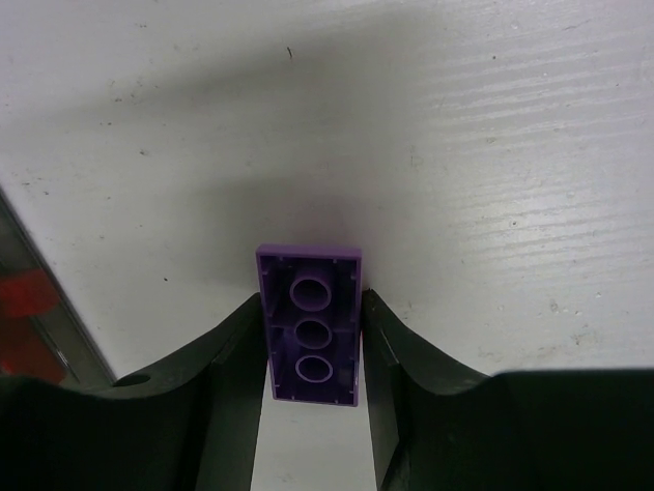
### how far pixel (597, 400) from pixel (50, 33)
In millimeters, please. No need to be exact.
161 mm

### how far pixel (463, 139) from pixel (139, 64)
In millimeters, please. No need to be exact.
102 mm

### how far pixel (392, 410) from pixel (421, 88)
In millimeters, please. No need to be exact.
89 mm

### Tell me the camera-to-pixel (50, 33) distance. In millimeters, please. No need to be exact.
125 mm

